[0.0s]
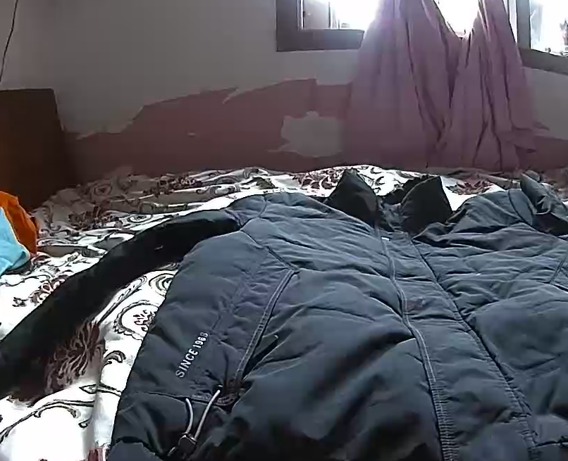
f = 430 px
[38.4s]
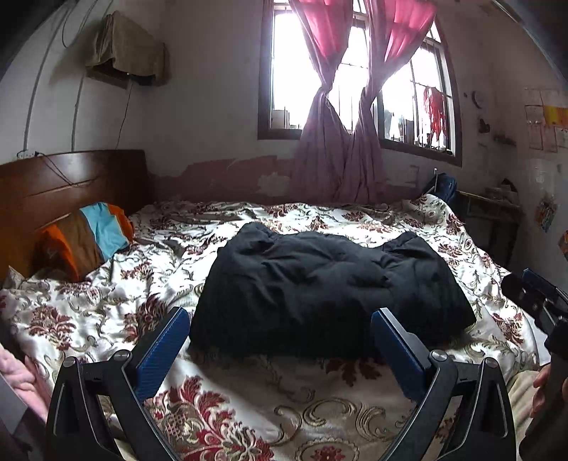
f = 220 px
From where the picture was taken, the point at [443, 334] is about twenty-nine centimetres away.
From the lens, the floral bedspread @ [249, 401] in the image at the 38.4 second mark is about twenty-six centimetres away.
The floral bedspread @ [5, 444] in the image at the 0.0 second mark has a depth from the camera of twenty-five centimetres.
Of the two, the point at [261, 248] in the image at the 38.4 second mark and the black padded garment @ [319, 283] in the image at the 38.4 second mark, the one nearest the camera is the black padded garment @ [319, 283] in the image at the 38.4 second mark.
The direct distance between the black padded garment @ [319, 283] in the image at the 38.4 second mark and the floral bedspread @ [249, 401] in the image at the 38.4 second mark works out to twenty-two centimetres.
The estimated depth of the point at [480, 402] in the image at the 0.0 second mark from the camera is twenty-four centimetres.
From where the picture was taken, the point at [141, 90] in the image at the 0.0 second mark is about one hundred fifty-two centimetres away.
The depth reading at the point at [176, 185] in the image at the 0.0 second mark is one hundred thirty-one centimetres.
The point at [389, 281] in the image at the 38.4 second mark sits thirty-five centimetres from the camera.
